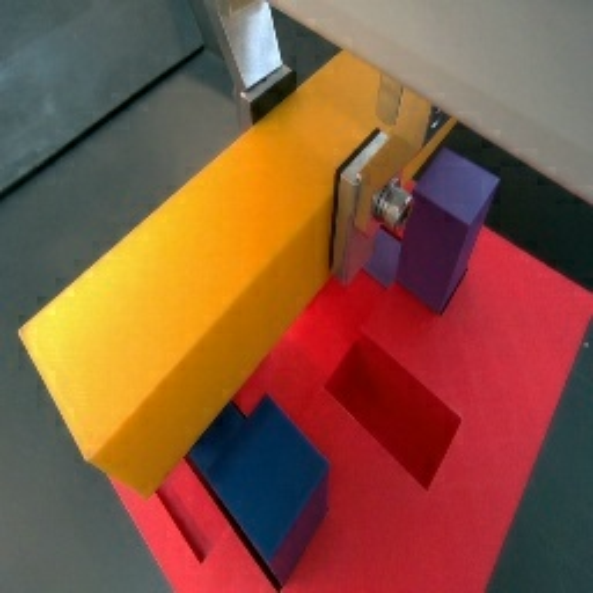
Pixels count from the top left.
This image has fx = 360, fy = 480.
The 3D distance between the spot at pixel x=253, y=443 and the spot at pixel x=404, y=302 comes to 0.123 m.
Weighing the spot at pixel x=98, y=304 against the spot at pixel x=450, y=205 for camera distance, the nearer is the spot at pixel x=98, y=304.
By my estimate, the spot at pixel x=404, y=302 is 0.210 m from the camera.
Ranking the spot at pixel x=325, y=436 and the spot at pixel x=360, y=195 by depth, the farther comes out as the spot at pixel x=325, y=436.
